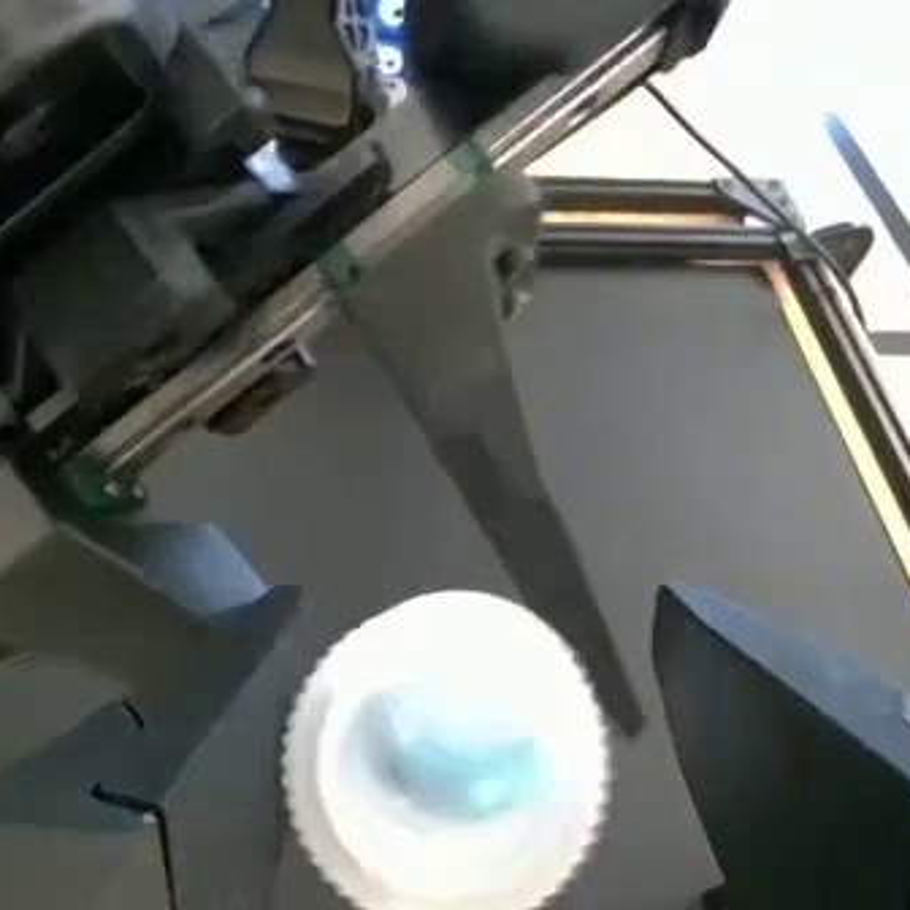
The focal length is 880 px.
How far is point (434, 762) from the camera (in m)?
0.087
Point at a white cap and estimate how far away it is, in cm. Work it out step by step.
Location: (445, 762)
Endpoints: (300, 840), (591, 695)
Apparent span = sqrt((591 - 300)**2 + (840 - 695)**2) = 325 px
Real span ~ 3.2 cm
Distance from the camera = focal length * real span / apparent span = 880 * 3.2 / 325 = 8.7 cm
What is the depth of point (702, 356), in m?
0.624
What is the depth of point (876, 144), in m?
2.401
